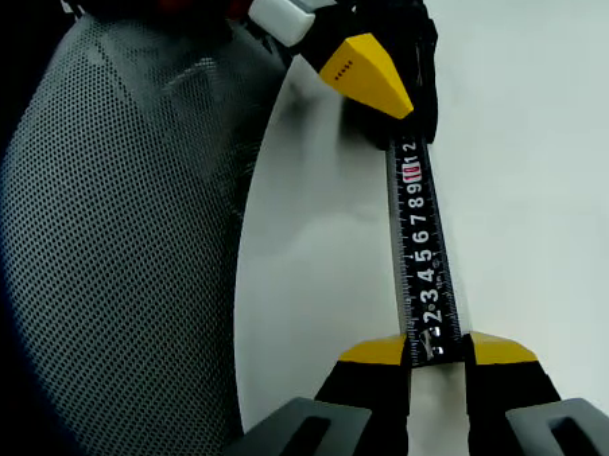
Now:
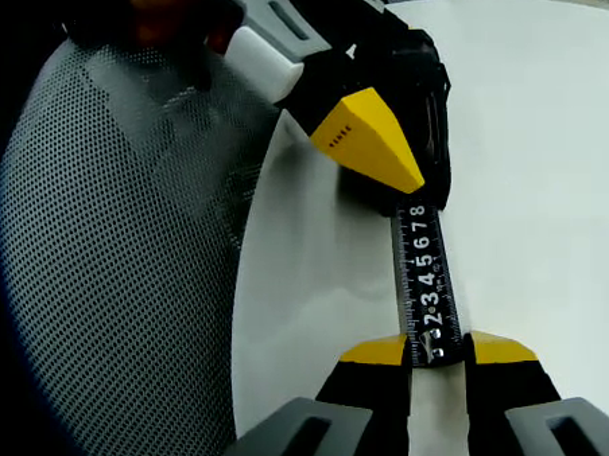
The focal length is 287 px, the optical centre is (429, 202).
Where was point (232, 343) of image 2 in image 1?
[239, 283]
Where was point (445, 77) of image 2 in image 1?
[433, 29]
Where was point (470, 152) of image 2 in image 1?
[462, 104]
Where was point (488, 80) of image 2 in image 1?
[480, 44]
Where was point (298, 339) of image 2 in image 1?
[302, 271]
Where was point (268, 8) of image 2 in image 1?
out of view
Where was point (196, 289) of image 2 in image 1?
[206, 236]
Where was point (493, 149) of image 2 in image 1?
[483, 102]
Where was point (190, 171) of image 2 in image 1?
[203, 130]
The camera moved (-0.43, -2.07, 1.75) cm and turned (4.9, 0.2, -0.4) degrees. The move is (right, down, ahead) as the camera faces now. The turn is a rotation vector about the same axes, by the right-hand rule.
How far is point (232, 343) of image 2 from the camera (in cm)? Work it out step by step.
In image 1: (239, 283)
Lens distortion: too large to triangulate
Estimated depth ≈ 12.2 cm
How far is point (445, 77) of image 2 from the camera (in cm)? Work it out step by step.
In image 1: (433, 29)
Lens distortion: too large to triangulate
Estimated depth ≈ 13.3 cm
